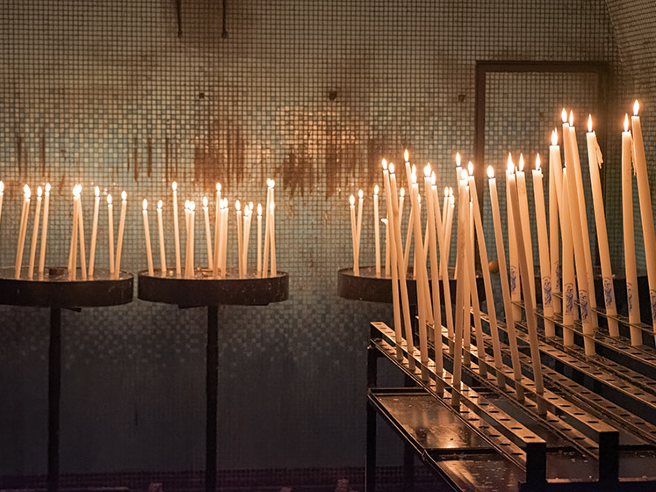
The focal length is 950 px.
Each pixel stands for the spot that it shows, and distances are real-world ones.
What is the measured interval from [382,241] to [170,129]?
1.09 metres

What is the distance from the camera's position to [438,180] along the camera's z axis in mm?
4351

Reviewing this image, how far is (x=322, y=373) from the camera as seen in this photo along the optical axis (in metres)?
4.34

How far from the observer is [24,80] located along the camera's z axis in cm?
408

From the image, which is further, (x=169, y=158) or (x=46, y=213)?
(x=169, y=158)

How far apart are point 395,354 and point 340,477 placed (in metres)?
2.06

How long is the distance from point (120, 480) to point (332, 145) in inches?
70.3

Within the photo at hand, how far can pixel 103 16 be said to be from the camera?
410 cm

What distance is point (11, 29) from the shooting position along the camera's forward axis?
4.05 meters

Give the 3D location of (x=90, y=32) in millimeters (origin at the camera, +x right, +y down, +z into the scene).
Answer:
(-1032, -928, 4098)

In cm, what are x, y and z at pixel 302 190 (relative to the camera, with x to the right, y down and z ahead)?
(-11, -25, 426)

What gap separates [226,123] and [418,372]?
7.21 ft

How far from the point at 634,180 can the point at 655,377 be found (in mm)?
873

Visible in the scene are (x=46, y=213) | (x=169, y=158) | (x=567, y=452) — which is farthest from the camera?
(x=169, y=158)

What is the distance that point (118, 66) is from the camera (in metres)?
4.12

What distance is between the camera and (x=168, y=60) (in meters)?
4.14

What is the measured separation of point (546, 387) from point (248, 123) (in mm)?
2357

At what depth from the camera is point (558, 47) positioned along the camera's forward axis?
4.31 m

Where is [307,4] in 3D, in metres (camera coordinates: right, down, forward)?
(-0.09, -1.07, 4.20)

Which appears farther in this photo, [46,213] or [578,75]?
[578,75]

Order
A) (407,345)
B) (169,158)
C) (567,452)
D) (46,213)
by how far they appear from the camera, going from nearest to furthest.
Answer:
(567,452) → (407,345) → (46,213) → (169,158)

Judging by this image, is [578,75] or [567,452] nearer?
[567,452]

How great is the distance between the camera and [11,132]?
409cm
